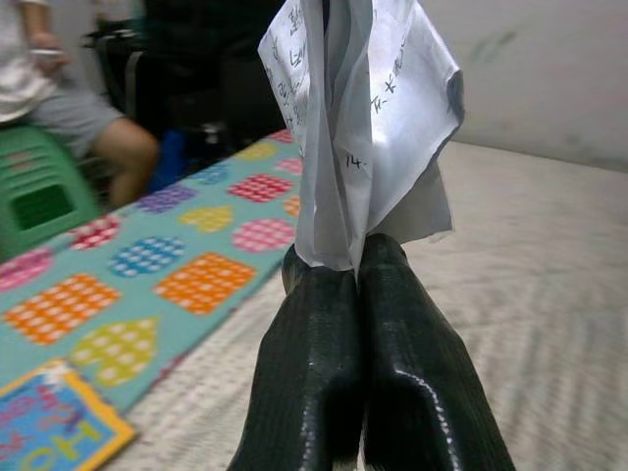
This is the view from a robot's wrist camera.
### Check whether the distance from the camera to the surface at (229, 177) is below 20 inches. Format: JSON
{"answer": false}

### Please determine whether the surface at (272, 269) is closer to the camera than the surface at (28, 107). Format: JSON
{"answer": true}

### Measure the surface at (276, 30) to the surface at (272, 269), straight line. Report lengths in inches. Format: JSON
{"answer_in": 24.4}

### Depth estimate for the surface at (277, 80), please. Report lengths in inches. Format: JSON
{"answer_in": 4.8}

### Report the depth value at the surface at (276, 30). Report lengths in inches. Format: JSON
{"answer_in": 4.7}

